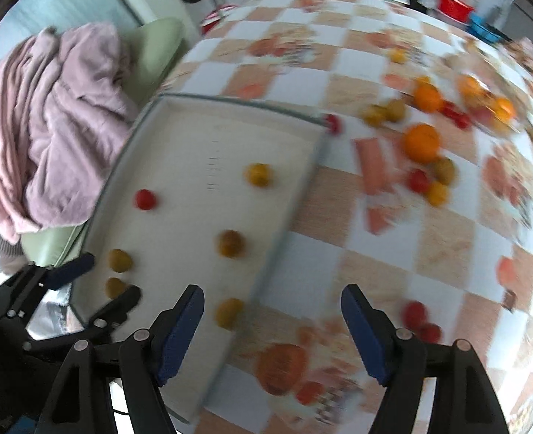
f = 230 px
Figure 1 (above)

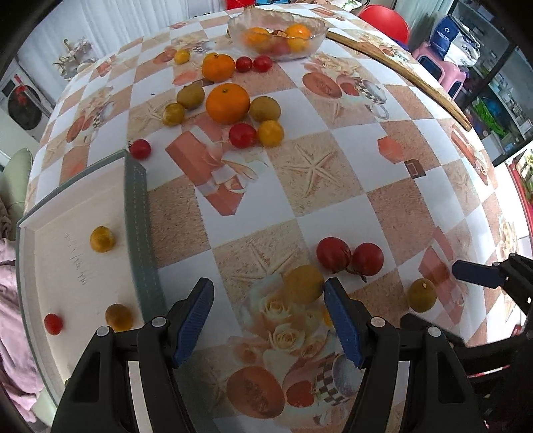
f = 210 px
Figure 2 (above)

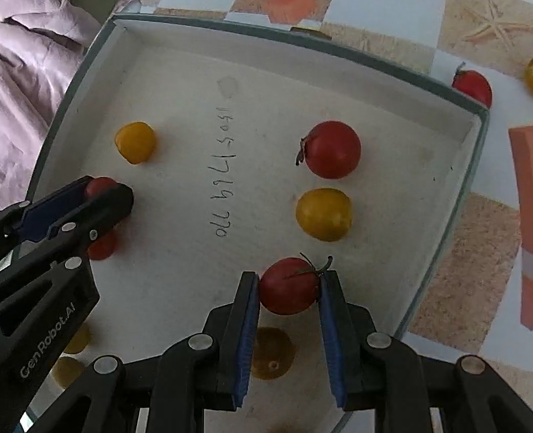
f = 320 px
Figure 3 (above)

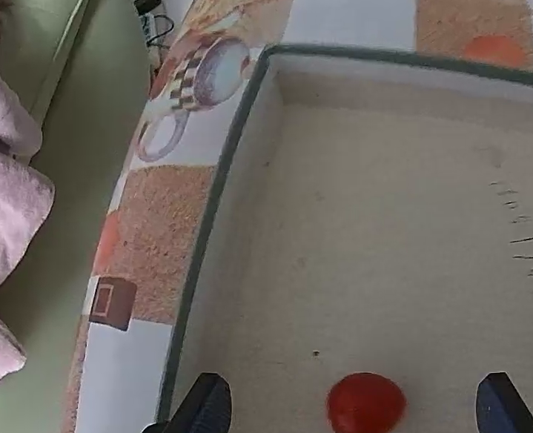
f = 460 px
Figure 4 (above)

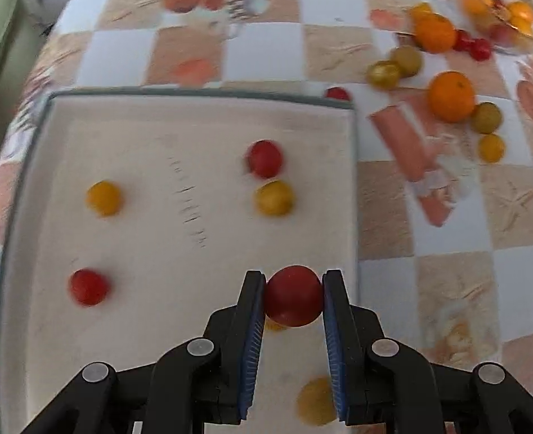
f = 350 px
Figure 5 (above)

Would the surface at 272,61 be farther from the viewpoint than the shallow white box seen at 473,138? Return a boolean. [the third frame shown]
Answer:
true
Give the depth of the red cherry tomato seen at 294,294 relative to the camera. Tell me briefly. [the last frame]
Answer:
Somewhere near 112 mm.
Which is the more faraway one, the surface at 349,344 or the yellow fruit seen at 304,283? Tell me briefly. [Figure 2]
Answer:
I'd go with the yellow fruit seen at 304,283.
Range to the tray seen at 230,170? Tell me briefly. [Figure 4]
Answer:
The tray seen at 230,170 sits about 155 mm away.
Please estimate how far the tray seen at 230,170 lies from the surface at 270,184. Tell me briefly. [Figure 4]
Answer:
About 30 mm.
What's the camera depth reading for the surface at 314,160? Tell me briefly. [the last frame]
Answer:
The camera is 219 mm from the surface at 314,160.
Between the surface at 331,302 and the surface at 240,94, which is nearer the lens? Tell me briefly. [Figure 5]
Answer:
The surface at 331,302 is closer to the camera.
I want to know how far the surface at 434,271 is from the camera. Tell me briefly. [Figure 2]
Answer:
I'd say 138 mm.
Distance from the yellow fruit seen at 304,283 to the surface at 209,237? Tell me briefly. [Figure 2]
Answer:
The distance is about 72 mm.
